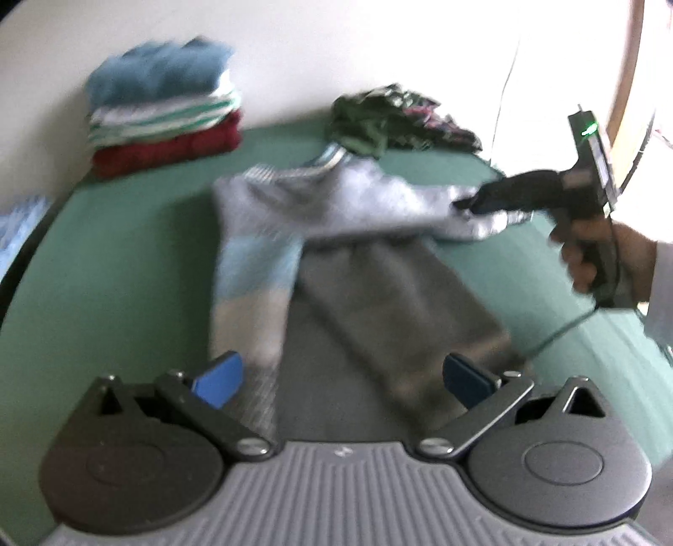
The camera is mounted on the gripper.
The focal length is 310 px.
depth from camera for the spot at (531, 136)
(A) 149.2 centimetres
(B) 81.8 centimetres
B

Out of the spot at (149, 217) and the spot at (480, 326), which is closer in?
(A) the spot at (149, 217)
(B) the spot at (480, 326)
B

Tell me the distance from the camera to the spot at (152, 191).
(A) 38.6 centimetres
(B) 83.4 centimetres
A

How far is the spot at (492, 381) from where the picture was taken?
(A) 4.8 centimetres
(B) 9.0 centimetres
B

Farther one, the spot at (180, 419) or the spot at (258, 108)?
(A) the spot at (180, 419)
(B) the spot at (258, 108)
B

Measure the straight-line distance from the spot at (149, 217) to the spot at (480, 326).
(A) 56.1 centimetres
(B) 39.5 centimetres
B

